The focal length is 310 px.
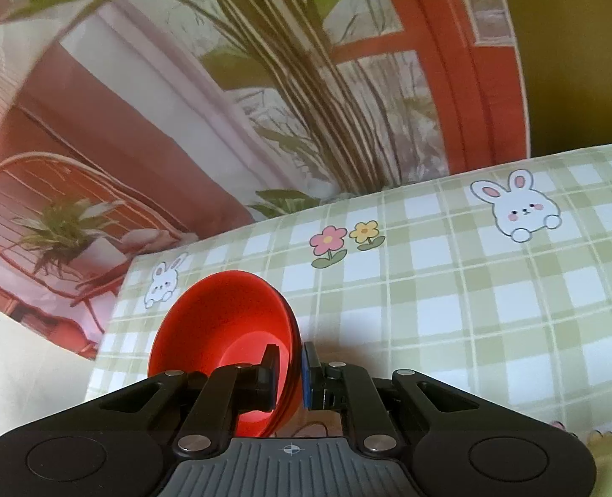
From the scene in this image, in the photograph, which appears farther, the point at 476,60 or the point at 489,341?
the point at 476,60

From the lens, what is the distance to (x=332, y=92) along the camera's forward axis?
298 mm

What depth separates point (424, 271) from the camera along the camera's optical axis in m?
0.26

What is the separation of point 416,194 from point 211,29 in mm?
268

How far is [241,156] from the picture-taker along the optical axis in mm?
373

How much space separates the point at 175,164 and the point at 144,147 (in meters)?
0.05

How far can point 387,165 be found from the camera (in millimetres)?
371

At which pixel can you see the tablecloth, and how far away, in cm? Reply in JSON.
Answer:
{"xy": [450, 277], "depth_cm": 24.8}

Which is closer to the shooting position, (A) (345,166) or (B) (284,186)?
(A) (345,166)

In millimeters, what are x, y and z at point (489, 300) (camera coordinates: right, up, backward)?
(147, -37, -219)

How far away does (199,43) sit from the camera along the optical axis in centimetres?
24.5

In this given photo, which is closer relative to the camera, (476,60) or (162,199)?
(476,60)

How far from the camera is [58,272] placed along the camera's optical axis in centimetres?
53.4

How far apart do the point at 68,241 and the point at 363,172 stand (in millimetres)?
524

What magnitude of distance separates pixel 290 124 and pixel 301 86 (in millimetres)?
50

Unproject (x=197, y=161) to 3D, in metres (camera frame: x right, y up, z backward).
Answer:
(-0.137, 0.113, -0.378)

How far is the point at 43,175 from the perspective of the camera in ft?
1.11

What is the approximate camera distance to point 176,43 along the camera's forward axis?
0.24 metres
